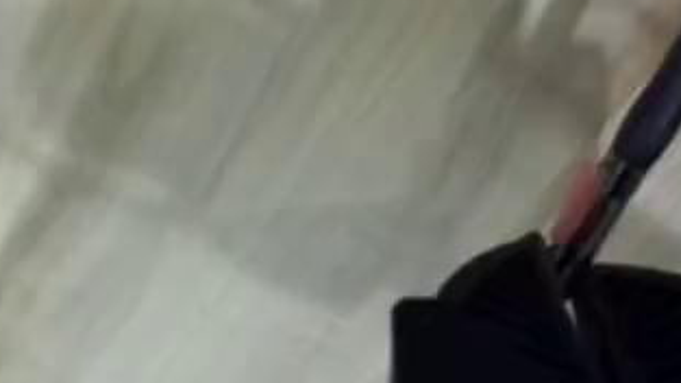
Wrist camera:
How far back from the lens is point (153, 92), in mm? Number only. 239
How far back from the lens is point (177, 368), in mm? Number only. 286
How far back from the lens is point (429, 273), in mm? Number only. 274
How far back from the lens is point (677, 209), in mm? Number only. 269
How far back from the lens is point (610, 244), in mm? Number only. 274
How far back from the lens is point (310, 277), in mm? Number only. 272
